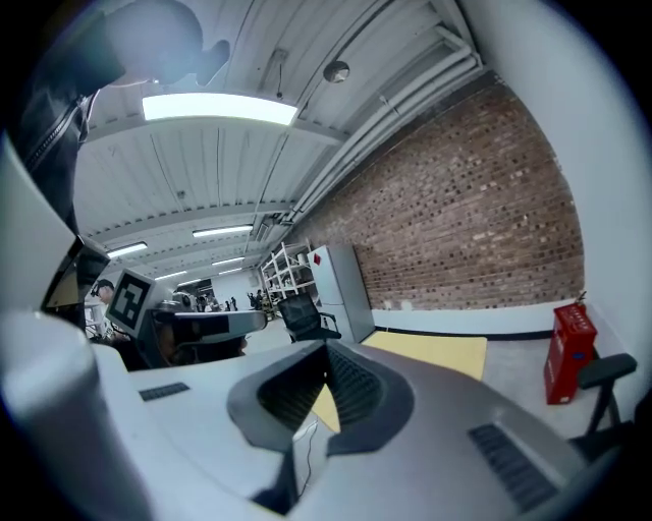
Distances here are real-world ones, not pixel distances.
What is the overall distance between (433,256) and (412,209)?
1.882 ft

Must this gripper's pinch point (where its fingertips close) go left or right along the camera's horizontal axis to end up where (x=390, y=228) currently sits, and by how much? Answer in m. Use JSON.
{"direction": "right", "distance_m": 0.763}

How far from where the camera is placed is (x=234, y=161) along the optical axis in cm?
155.2

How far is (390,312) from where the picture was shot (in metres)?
2.04

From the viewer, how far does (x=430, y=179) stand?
129.2 centimetres

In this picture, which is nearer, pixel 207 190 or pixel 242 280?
pixel 207 190

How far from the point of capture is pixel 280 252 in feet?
10.27

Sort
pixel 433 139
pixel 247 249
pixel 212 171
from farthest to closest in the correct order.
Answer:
1. pixel 247 249
2. pixel 212 171
3. pixel 433 139

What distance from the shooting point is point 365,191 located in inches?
77.05

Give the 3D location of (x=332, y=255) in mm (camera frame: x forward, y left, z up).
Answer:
(2008, -40, 79)

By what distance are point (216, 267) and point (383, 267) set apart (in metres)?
4.78

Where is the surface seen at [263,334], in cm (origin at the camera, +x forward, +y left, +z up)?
(339.8, 162.9, -178.3)

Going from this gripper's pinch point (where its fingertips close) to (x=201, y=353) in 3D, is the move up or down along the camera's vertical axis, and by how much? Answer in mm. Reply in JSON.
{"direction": "down", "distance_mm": 45}

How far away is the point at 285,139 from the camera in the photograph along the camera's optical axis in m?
1.53

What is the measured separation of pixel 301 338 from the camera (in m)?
1.67

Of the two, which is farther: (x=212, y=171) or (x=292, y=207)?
(x=292, y=207)

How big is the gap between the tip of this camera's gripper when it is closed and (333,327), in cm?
238.1

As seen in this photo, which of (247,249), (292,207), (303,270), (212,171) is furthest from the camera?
(247,249)

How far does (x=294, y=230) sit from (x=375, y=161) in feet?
8.48

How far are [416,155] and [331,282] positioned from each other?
1.82m

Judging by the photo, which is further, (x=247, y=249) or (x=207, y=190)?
(x=247, y=249)

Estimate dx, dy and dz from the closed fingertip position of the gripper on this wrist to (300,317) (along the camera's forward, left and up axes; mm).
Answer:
(1715, 360, -645)

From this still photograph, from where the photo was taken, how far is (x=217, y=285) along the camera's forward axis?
4204mm

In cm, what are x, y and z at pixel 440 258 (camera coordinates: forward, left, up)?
(140.4, -116.3, 3.1)

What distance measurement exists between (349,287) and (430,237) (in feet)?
3.88

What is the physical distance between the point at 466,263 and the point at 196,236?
3.87 metres

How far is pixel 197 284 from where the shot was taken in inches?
158.35
